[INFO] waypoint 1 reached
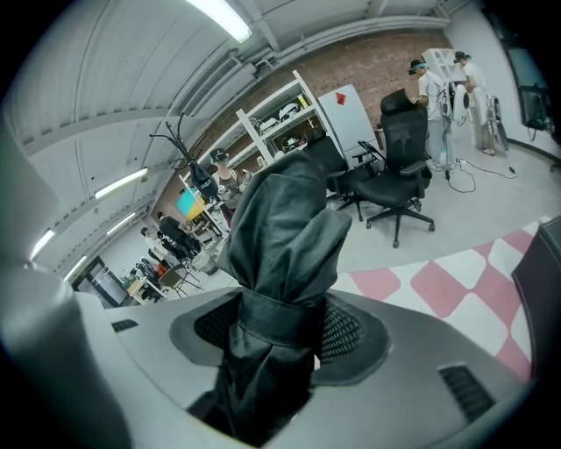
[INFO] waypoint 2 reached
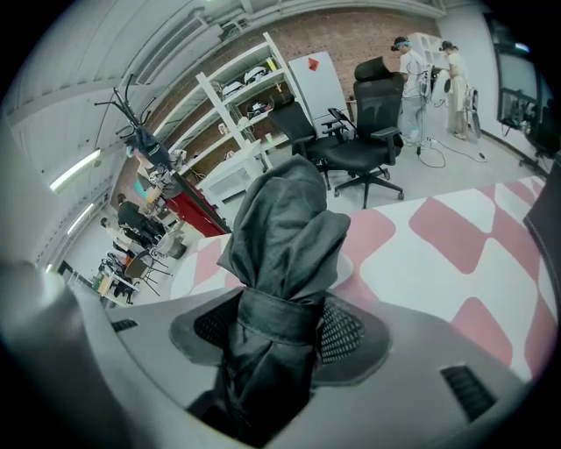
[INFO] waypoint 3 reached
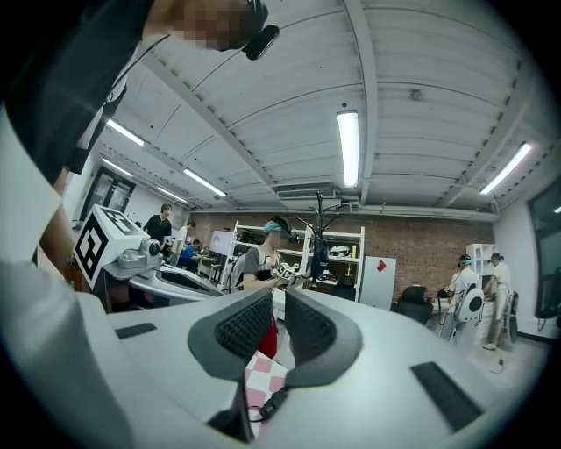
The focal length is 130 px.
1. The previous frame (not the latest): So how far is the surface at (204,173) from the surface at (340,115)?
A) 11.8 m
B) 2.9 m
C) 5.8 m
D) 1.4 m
B
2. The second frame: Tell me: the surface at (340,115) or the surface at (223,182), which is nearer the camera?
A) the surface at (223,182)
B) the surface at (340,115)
B
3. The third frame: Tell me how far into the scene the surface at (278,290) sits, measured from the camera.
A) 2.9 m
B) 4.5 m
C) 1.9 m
C
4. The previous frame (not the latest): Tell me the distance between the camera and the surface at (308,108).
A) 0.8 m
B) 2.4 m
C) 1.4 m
C
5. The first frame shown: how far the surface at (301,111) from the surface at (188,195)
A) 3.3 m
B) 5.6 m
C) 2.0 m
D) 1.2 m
A
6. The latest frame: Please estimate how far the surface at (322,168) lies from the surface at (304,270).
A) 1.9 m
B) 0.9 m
A
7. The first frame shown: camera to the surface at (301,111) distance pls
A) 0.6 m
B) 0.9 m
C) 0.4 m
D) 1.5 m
D
